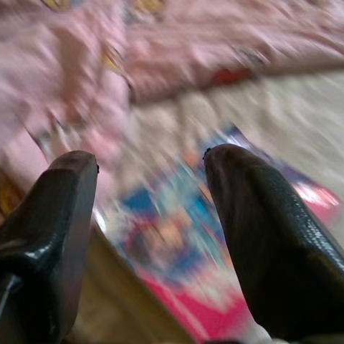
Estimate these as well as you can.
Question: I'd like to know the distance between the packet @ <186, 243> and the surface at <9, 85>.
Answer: About 0.249 m.

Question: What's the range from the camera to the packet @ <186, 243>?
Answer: About 0.255 m.

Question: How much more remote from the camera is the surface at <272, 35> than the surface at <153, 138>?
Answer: About 0.121 m.

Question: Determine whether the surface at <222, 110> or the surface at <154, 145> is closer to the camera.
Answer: The surface at <154, 145>.

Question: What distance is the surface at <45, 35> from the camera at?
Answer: About 0.338 m.

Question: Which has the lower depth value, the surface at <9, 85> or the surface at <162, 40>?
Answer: The surface at <9, 85>.

